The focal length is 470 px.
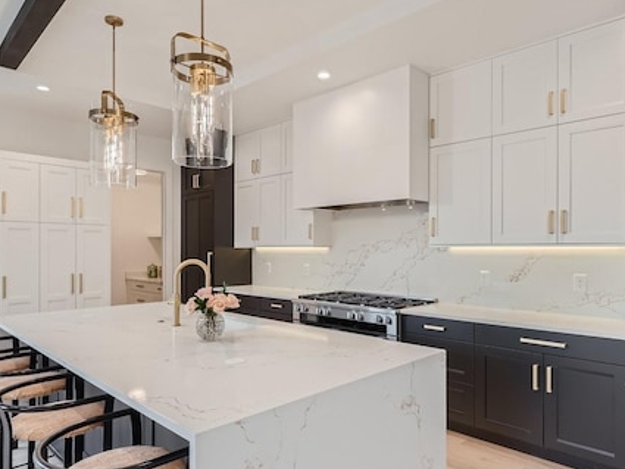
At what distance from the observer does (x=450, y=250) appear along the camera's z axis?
3.79 meters

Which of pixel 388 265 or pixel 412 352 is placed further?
pixel 388 265

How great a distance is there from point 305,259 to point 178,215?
6.22 feet

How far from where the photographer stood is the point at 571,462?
8.90ft

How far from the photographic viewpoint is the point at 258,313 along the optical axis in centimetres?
468

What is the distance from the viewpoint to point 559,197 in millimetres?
2992

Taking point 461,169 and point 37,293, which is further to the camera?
point 37,293

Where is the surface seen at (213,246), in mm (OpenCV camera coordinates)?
(-1136, 145, 5422)

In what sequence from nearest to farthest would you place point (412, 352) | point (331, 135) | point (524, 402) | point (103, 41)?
point (412, 352) → point (524, 402) → point (103, 41) → point (331, 135)

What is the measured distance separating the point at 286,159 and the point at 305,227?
0.75 meters

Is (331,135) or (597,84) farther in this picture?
(331,135)

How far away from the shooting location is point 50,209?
4550 mm

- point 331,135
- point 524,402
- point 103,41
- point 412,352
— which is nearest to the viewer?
point 412,352

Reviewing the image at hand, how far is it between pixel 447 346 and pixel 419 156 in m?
1.42

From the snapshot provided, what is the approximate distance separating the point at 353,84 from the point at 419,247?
1444mm

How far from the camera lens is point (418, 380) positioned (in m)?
1.88

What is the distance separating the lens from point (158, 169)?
5734 millimetres

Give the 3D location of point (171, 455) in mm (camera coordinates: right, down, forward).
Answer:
(-411, 643, 1332)

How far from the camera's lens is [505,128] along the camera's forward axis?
10.7 feet

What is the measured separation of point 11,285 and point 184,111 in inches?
121

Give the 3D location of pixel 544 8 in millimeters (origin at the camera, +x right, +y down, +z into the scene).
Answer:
(1291, -1251, 2709)

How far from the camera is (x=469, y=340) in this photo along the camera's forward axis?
308 centimetres

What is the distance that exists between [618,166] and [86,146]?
4.87m
